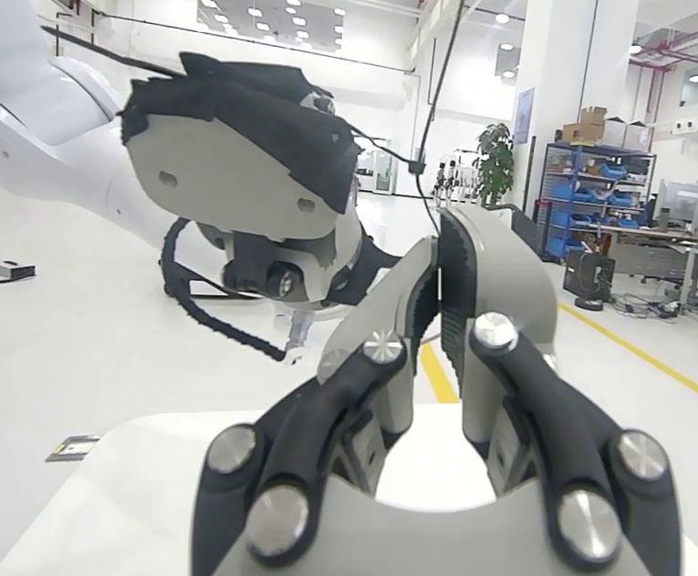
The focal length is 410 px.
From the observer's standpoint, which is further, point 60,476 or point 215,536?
point 60,476

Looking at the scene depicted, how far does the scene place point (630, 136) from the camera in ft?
14.510

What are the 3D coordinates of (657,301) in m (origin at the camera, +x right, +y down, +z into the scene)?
(2.889, 0.141, 3.344)

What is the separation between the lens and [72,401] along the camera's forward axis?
6.312 feet

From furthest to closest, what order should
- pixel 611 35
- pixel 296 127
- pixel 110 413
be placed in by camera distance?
1. pixel 611 35
2. pixel 110 413
3. pixel 296 127

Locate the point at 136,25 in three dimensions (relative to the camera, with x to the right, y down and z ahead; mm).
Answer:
(-3629, -4691, 7606)

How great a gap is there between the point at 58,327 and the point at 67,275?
3.317 feet

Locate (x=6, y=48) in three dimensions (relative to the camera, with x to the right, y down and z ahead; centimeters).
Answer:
(-26.7, -19.8, 37.3)

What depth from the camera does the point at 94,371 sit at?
7.035ft

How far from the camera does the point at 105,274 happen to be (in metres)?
3.515

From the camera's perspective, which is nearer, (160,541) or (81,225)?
(160,541)

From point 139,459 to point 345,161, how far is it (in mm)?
505

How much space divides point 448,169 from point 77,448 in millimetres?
6793

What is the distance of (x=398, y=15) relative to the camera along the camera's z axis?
7263 millimetres

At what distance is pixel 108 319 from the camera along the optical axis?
2.708 metres

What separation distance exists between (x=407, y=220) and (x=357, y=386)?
6.421 metres

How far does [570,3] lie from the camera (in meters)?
4.304

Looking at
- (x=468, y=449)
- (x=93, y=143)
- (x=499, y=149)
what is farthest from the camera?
(x=499, y=149)

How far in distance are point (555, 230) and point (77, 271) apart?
4948 mm

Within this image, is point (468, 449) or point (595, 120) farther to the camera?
point (595, 120)

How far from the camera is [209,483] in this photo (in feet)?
0.250

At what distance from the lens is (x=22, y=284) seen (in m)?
3.193

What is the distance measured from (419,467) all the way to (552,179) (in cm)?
547.3
